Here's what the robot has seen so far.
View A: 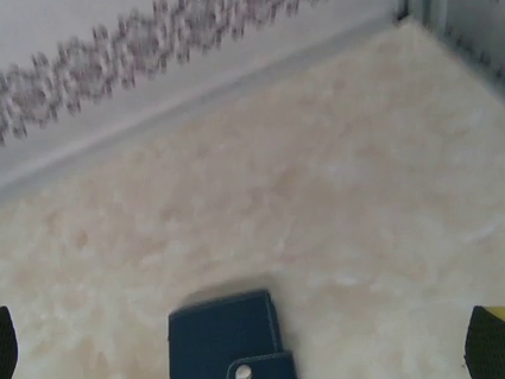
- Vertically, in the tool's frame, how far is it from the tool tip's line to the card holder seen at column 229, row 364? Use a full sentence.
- In the wrist view, the vertical jog that puts the tool tip in line with the card holder seen at column 229, row 364 is 0.170 metres down.
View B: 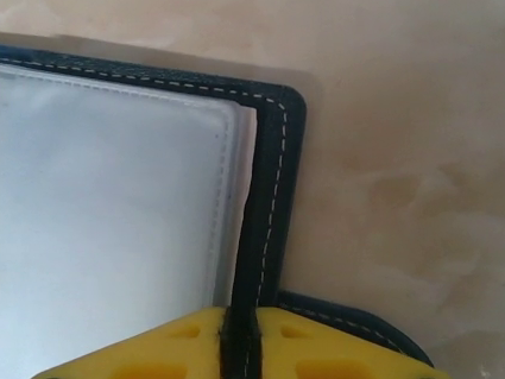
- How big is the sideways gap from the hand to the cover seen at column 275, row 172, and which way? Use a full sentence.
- I need to move sideways to line up with the cover seen at column 275, row 172, and the move is 0.006 metres right.
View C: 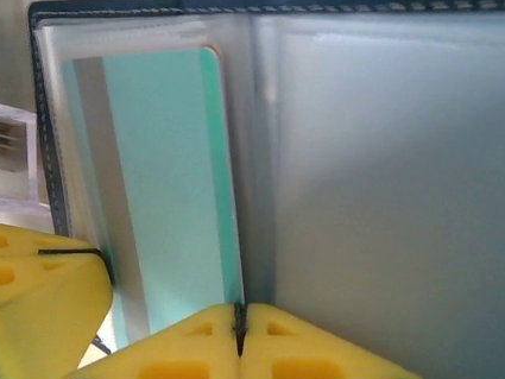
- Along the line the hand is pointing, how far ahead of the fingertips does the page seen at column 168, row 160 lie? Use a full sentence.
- Only counting the approach direction, the page seen at column 168, row 160 is forward of the fingertip plane by 0.018 metres.
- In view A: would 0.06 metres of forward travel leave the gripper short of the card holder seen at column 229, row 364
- Yes.
